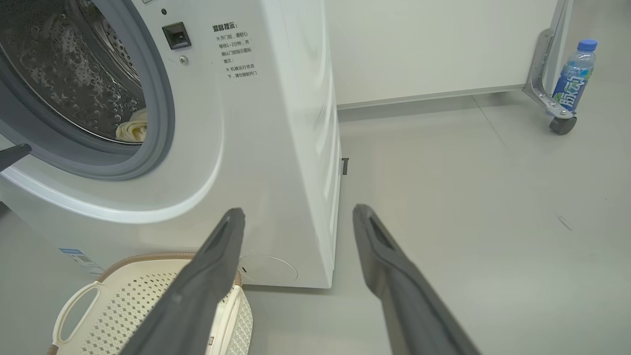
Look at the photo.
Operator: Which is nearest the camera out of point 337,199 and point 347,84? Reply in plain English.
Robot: Of point 337,199 and point 347,84, the lower depth value goes to point 337,199.
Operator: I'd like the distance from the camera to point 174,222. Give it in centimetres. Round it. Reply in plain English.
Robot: The depth of point 174,222 is 42 cm.
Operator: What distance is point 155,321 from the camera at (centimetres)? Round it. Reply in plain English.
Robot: Point 155,321 lies at roughly 6 cm from the camera.
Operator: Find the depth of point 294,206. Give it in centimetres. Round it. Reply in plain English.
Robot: Relative to the camera, point 294,206 sits at a depth of 36 cm.
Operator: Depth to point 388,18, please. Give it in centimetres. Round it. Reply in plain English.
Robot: Relative to the camera, point 388,18 sits at a depth of 77 cm.
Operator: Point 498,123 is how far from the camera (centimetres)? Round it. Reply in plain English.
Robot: The distance from the camera to point 498,123 is 86 cm.
